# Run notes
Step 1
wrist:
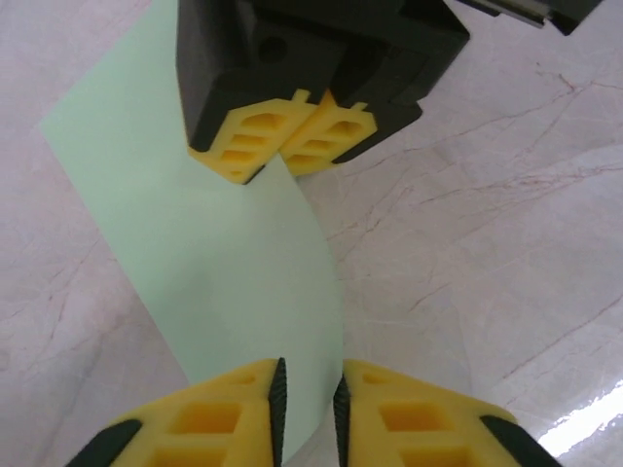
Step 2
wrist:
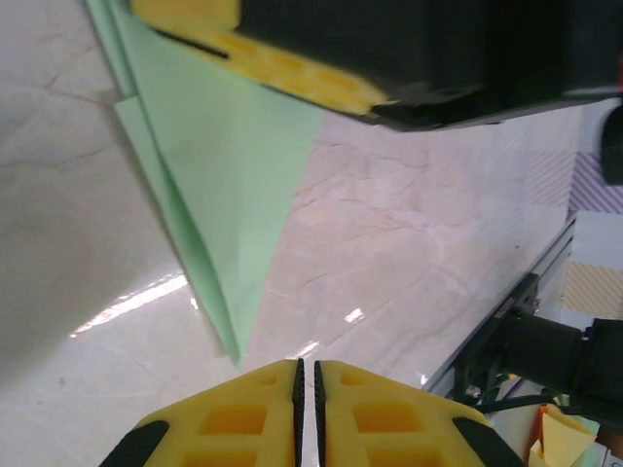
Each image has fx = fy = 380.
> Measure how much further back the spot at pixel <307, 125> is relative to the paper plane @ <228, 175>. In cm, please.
2 cm
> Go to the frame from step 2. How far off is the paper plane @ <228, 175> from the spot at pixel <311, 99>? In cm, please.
4 cm
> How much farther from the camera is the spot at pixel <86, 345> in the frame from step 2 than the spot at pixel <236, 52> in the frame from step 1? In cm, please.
3 cm
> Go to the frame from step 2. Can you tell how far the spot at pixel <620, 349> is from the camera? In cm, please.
30 cm
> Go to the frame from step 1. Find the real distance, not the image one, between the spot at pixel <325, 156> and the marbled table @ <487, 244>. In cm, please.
7 cm
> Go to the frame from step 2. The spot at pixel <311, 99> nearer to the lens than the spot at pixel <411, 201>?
yes
